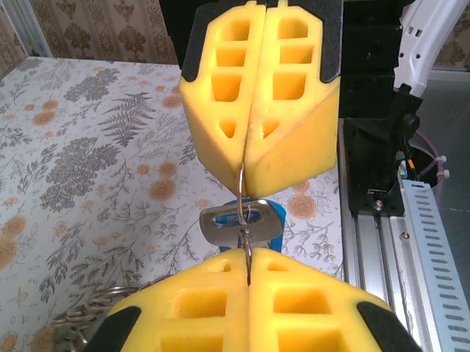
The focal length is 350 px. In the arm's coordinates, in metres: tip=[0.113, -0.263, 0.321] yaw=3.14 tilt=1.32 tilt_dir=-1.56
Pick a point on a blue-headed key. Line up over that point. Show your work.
Blue-headed key: pixel (261, 220)
Spot straight below the gripper: below the image
Error right in the image: about 0.004 m
Error up in the image: about 0.014 m
Image right, in the arm's axes = (cos(yaw), sin(yaw)) = (cos(3.14), sin(3.14)) = (-1.000, 0.002)
Image up, in the arm's axes = (-sin(yaw), cos(yaw)) = (-0.002, -1.000)
Move = error right * image right + error up * image up = 0.004 * (-1.000, 0.002) + 0.014 * (-0.002, -1.000) = (-0.004, -0.014) m
Target = tip + move = (0.113, -0.263) + (-0.004, -0.014) = (0.109, -0.277) m
Length of the move = sqrt((-0.004)^2 + (-0.014)^2) = 0.015 m
Lined up to begin with (within 0.02 m)? 0.015 < 0.02, so yes
